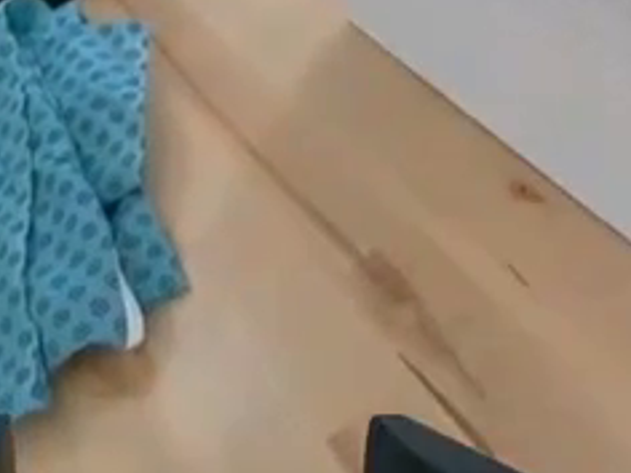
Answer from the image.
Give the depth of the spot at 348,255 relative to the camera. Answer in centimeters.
40.1 centimetres or so.

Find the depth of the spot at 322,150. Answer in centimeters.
Approximately 44.3 centimetres.

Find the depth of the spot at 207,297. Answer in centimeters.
41.2 centimetres.

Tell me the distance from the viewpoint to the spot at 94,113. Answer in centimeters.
Somewhere near 48.3 centimetres.

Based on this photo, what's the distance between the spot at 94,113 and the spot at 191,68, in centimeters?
Best guess: 6.9 centimetres.

